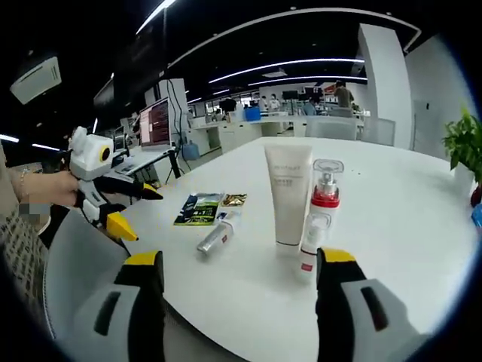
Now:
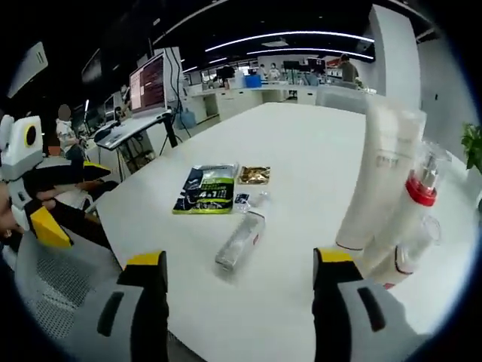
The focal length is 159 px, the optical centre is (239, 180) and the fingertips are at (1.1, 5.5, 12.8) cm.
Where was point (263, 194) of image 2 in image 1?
[234, 211]
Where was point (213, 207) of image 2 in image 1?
[201, 221]
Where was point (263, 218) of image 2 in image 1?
[230, 225]
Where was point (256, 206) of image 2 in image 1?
[228, 218]
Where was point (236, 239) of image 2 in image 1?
[211, 237]
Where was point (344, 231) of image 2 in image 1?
[277, 232]
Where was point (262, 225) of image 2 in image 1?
[230, 230]
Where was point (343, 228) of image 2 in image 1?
[276, 230]
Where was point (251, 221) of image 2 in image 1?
[221, 227]
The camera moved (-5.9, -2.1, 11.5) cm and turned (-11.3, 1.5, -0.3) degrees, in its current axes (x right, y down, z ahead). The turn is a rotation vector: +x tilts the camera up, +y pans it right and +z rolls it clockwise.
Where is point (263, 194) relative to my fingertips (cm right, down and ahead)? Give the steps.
Same point in image 1: (234, 211)
Lens distortion: small
With the camera's turn undone = (234, 211) rotated by (11.3, -1.5, 0.3) degrees = (230, 179)
Disparity in x = 230 - 263 = -33 px
Pixels from centre = 230 - 239 = -9 px
Depth = (focal length * move right - pixels from centre * move ahead) / disparity = (159 * (-5.9) - (-9) * 11.5) / (-33) = (-938.1 - (-103.5)) / (-33) = -834.6 / (-33) = 25.3 cm
Right of the camera = (x - centre x) * depth / focal length = (263 - 239) * 25.3 / 159 = 3.8 cm
Down from the camera = (y - centre y) * depth / focal length = (194 - 180) * 25.3 / 159 = 2.2 cm
From the fingertips = (right, down, depth) - fingertips = (3.8, 2.2, 25.3) - (1.1, 5.5, 12.8) = (2.7, -3.3, 12.5) cm
If I closed now, would that point be between the fingertips? no
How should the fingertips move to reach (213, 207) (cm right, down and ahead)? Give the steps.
Same point in image 1: (201, 221)
Lens distortion: too large to triangulate
Depth by eye ≈ 26.9 cm
Right of the camera = (x - centre x) * depth / focal length = (213 - 239) * 26.9 / 159 = -4.4 cm
Down from the camera = (y - centre y) * depth / focal length = (207 - 180) * 26.9 / 159 = 4.6 cm
From the fingertips = (right, down, depth) - fingertips = (-4.4, 4.6, 26.9) - (1.1, 5.5, 12.8) = (-5.5, -0.9, 14.1) cm
If I closed now, would that point be between the fingertips? no
